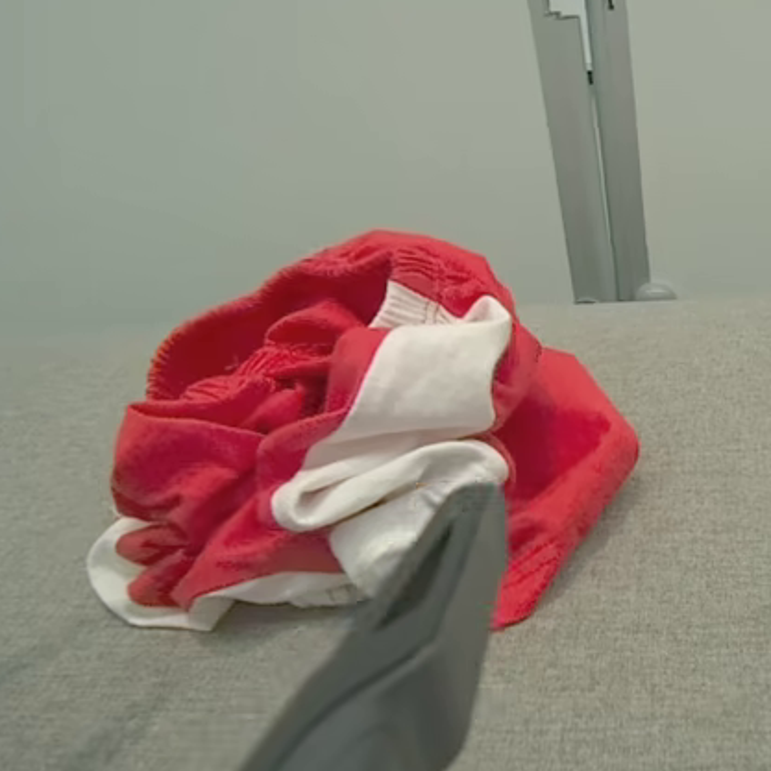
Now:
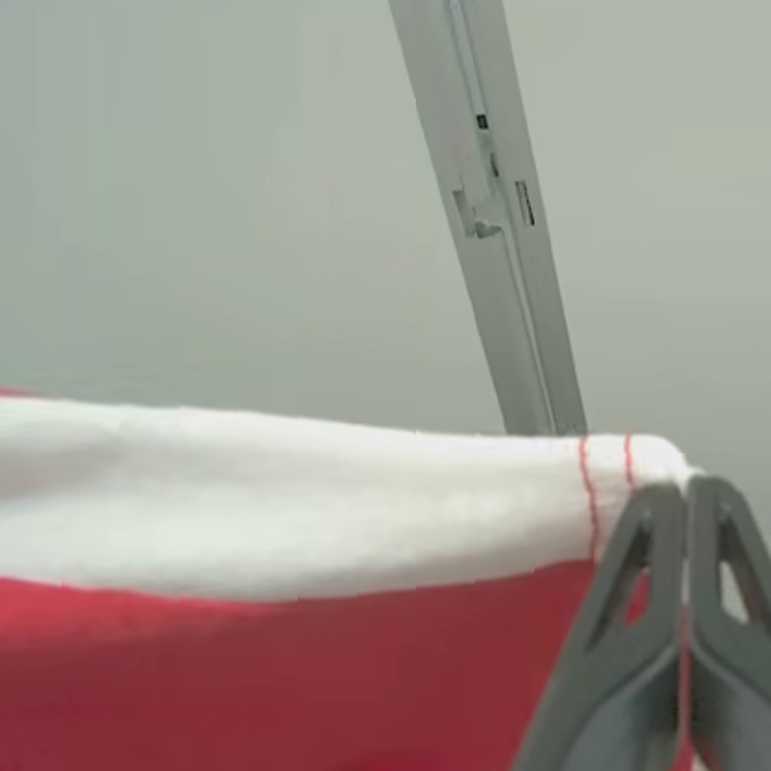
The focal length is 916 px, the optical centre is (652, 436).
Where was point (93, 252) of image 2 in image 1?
[210, 54]
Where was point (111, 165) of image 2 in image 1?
out of view
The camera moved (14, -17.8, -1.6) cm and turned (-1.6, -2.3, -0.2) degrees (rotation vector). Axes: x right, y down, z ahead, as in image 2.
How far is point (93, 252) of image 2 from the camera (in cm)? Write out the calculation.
Same point in image 1: (210, 54)
Lens distortion: too large to triangulate
Estimated depth ≈ 75.5 cm
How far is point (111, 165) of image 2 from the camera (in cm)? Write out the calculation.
Same point in image 1: out of view, so can't triangulate
Estimated depth ≈ 71.1 cm
